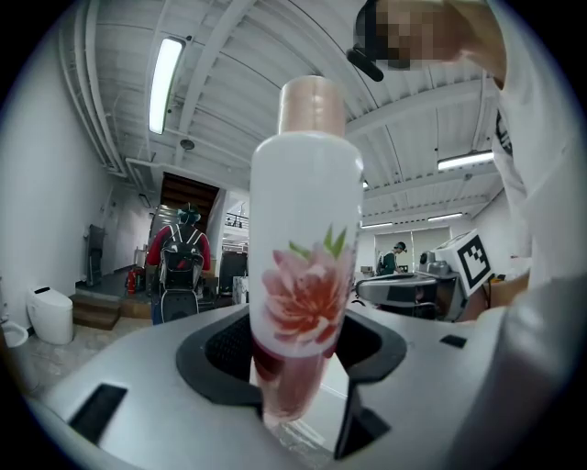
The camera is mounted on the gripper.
Input: Using depth, how far is pixel (375, 123) from pixel (240, 290)? Tell me briefly.
Output: Approximately 3.33 m.
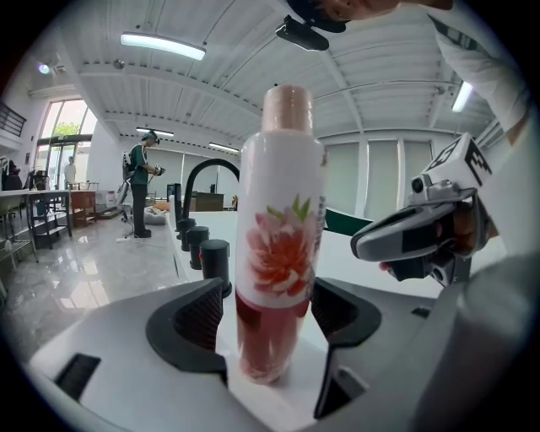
Input: Using depth, how far is pixel (204, 201) from pixel (244, 112)? Tell me briefly.
Output: Approximately 2.71 m.
